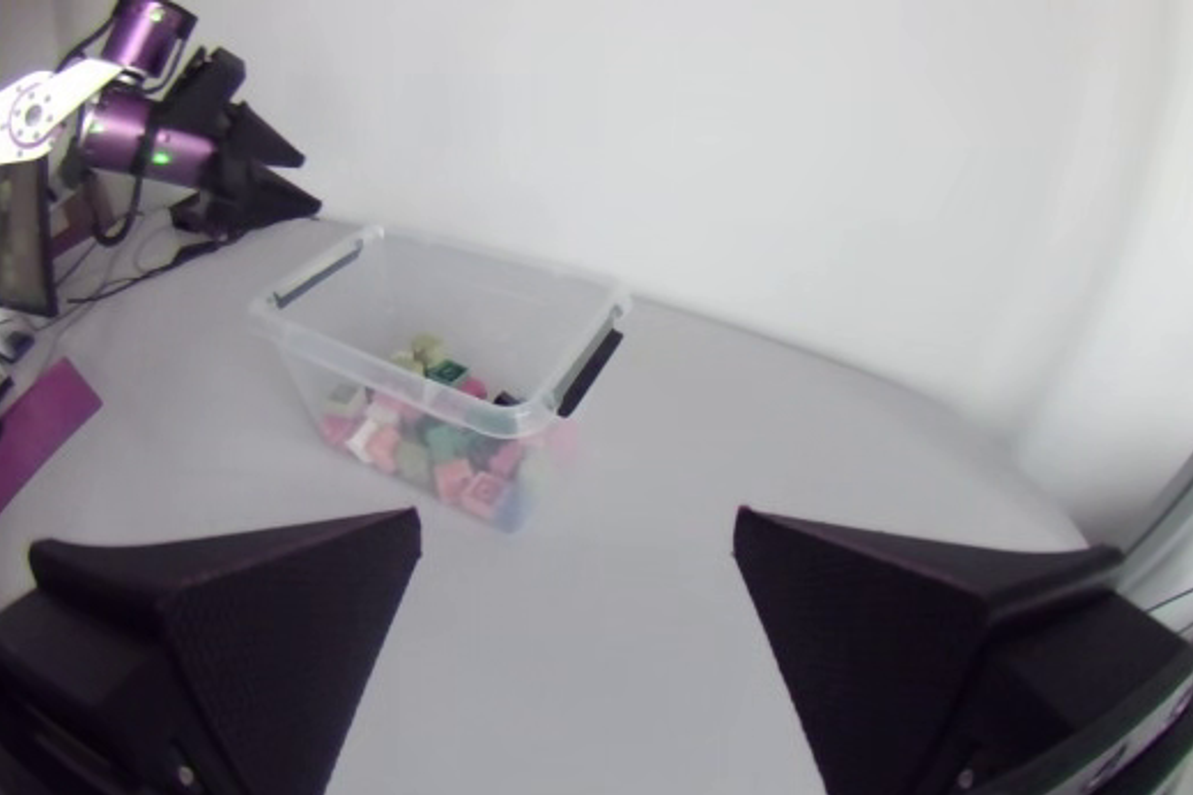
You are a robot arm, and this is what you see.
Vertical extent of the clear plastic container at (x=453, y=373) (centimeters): 18
